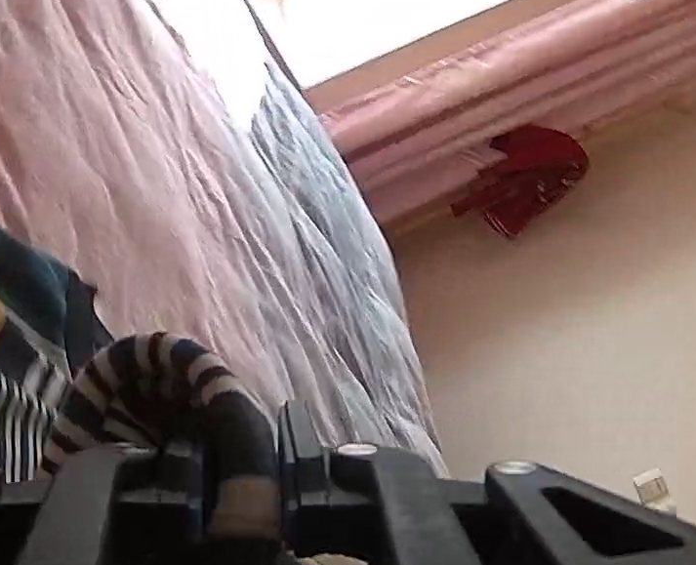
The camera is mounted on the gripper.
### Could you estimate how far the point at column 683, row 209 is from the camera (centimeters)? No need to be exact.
233

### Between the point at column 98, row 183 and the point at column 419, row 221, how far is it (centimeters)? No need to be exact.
205

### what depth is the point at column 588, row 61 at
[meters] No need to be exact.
2.18

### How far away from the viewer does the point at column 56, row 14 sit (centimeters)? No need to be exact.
57

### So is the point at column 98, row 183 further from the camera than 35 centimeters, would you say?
yes

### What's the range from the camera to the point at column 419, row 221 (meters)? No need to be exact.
2.53

